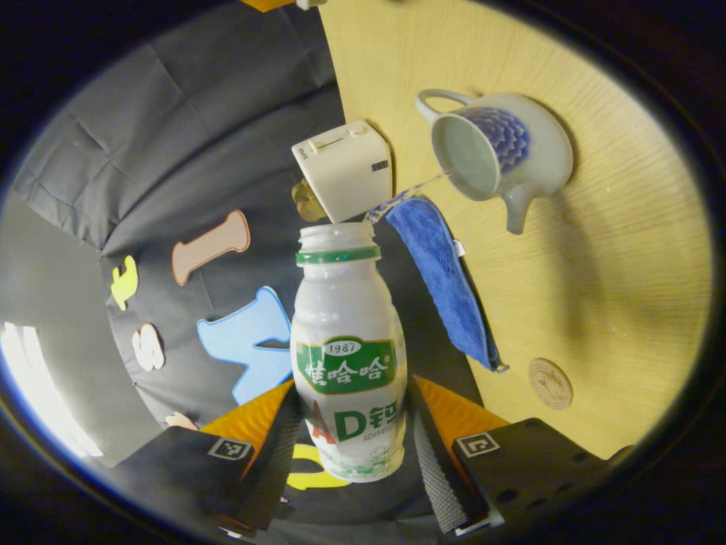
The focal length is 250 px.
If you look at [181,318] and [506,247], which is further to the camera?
[181,318]

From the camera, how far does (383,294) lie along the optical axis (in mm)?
113

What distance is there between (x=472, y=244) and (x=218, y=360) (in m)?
0.732

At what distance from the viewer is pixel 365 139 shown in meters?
0.383

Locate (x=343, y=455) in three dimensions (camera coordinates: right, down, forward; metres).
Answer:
(-0.009, 0.120, 0.101)

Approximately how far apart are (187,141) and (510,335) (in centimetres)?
99.3

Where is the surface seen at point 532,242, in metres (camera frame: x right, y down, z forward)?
(0.167, -0.034, 0.194)

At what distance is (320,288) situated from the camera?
104 millimetres

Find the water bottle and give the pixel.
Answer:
(349, 356)

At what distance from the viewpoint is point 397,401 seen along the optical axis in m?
0.110

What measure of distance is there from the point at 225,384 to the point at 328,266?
0.732 metres

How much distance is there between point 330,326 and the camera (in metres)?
0.099

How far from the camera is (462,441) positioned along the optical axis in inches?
2.45

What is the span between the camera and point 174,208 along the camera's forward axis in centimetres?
66.9

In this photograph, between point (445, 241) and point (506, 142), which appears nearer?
point (506, 142)

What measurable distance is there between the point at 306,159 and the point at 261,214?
0.316 meters

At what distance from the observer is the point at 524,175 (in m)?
0.099

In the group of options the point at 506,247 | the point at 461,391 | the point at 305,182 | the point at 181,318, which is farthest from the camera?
the point at 181,318
